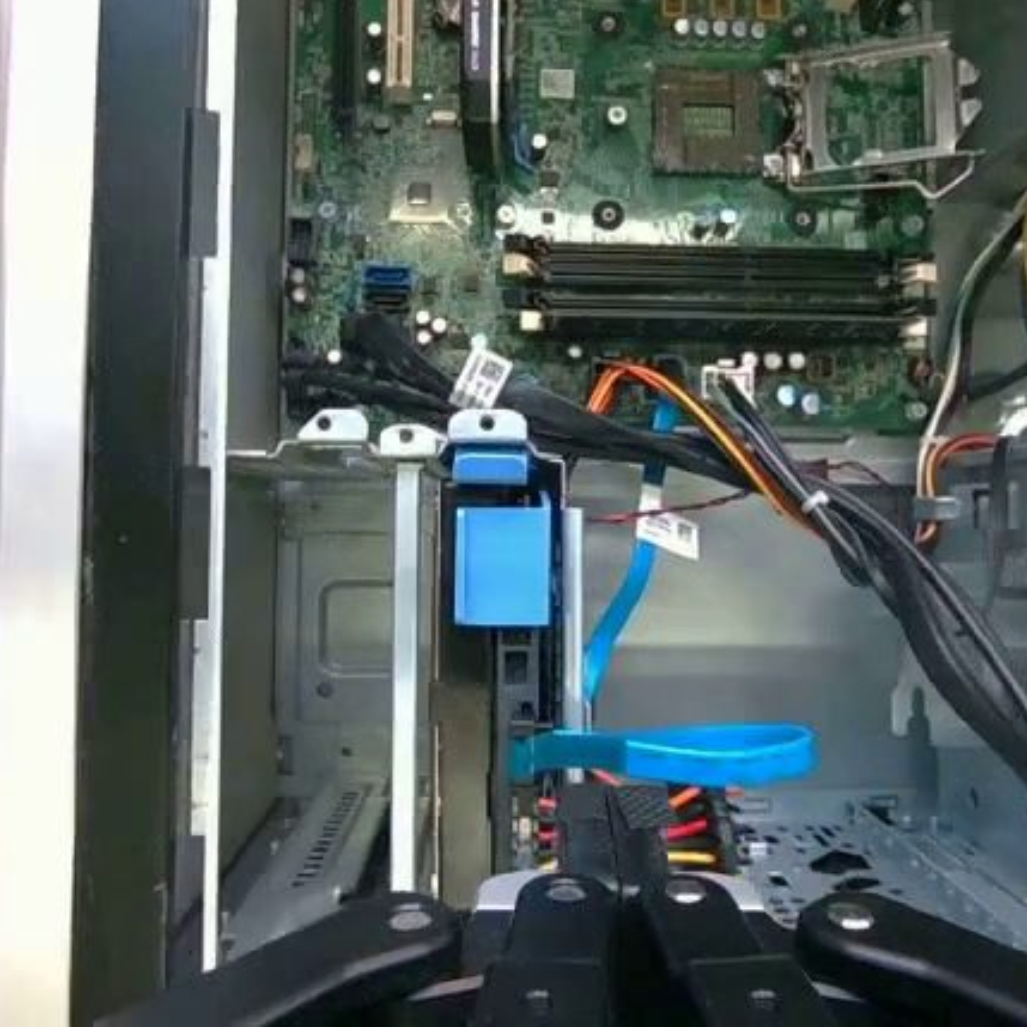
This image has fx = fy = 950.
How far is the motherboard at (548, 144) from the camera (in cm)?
34.8
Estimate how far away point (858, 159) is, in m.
0.363
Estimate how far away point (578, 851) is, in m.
0.147
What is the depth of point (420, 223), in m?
0.355
